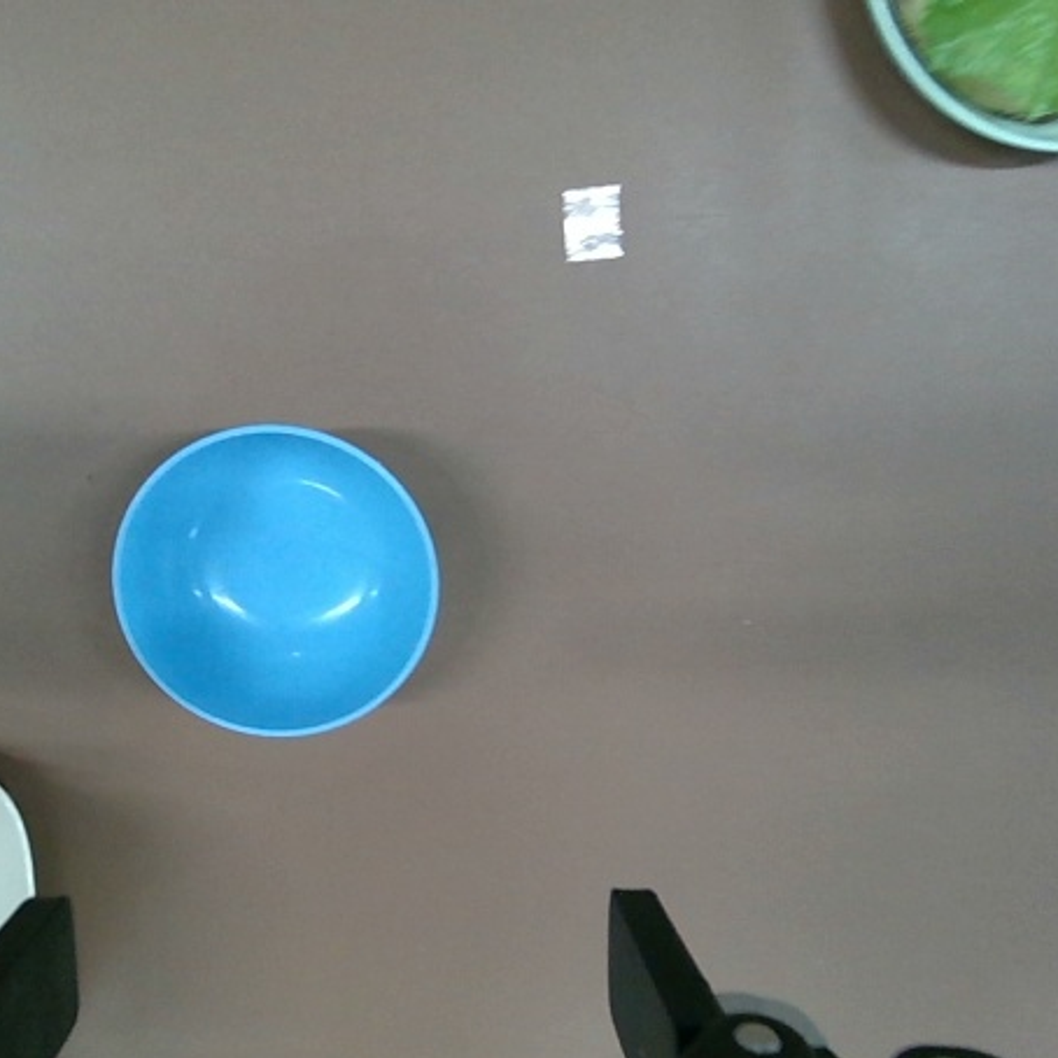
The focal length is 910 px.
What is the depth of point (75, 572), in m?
0.430
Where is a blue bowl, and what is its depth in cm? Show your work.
Position in the image: (273, 565)
Edge pixels: (113, 580), (436, 580)
Size in the image = 436 - 113 = 323 px
True size ≈ 13.6 cm
Depth = focal length · true size / size in the image = 910 · 13.6 / 323 = 38.3 cm
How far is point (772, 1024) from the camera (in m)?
0.104
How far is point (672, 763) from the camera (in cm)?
46.0
